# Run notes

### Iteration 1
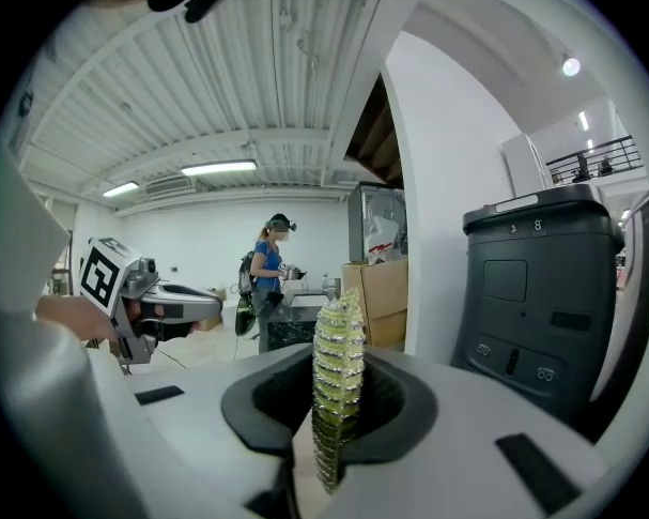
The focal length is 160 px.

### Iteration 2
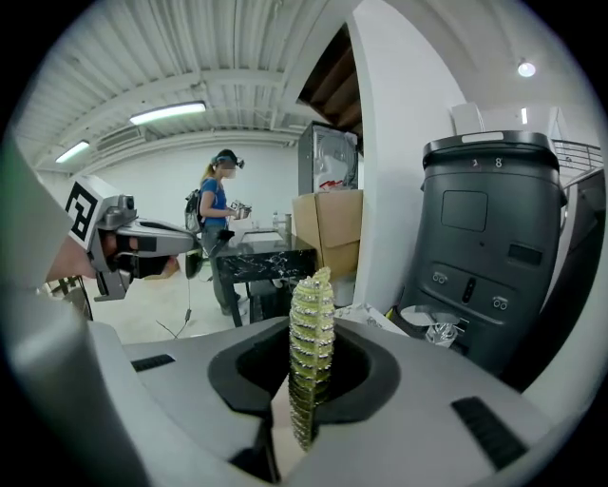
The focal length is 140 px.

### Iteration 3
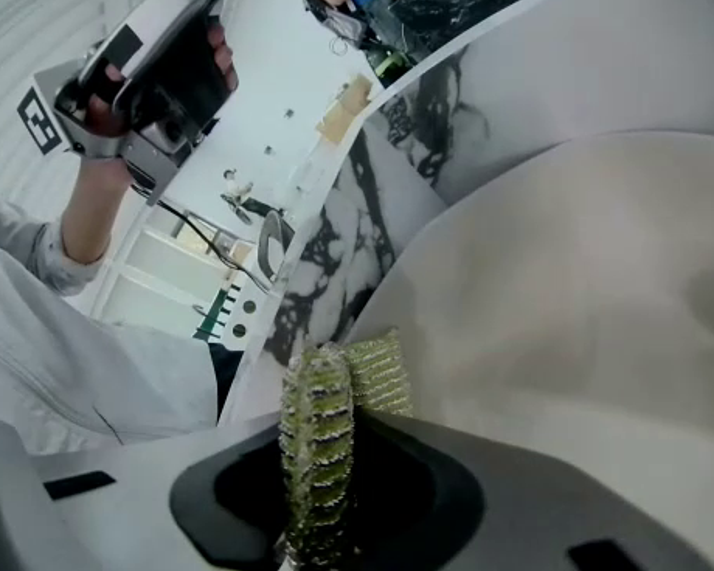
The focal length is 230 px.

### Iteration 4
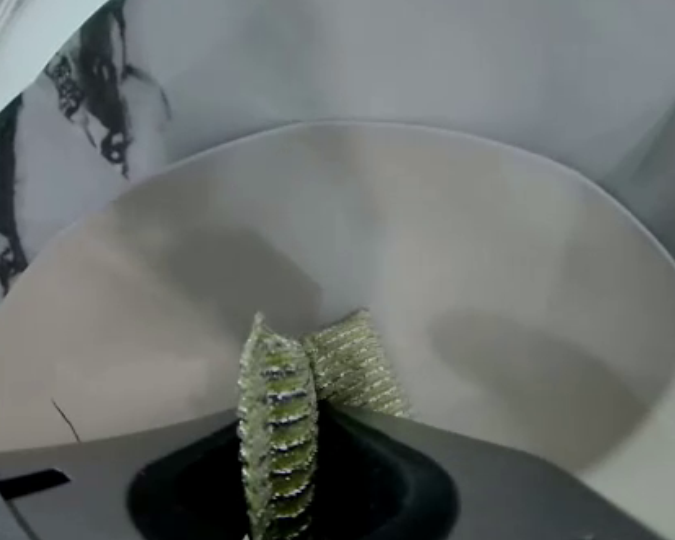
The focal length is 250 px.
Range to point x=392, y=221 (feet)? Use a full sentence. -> The distance between the camera and point x=392, y=221 comes out to 0.4 feet.
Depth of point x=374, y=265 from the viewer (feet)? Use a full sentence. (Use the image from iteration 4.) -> The camera is separated from point x=374, y=265 by 0.4 feet.
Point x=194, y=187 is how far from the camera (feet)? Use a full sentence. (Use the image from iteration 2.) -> The depth at point x=194, y=187 is 8.3 feet.
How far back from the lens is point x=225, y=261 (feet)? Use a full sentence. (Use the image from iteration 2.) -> The depth of point x=225, y=261 is 2.1 feet.
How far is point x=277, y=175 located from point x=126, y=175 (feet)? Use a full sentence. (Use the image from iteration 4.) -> The distance from point x=277, y=175 to point x=126, y=175 is 0.4 feet.
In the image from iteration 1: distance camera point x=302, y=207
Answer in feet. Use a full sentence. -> The depth at point x=302, y=207 is 11.8 feet.
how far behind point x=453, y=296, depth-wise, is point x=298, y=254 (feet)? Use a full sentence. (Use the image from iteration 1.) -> The depth of point x=298, y=254 exceeds that of point x=453, y=296 by 9.1 feet.
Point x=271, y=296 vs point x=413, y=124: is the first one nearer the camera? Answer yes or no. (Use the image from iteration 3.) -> yes
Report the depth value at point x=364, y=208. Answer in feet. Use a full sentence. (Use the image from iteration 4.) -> Point x=364, y=208 is at a depth of 0.4 feet.
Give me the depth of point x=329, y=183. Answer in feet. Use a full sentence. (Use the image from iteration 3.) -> The distance between the camera and point x=329, y=183 comes out to 0.5 feet.
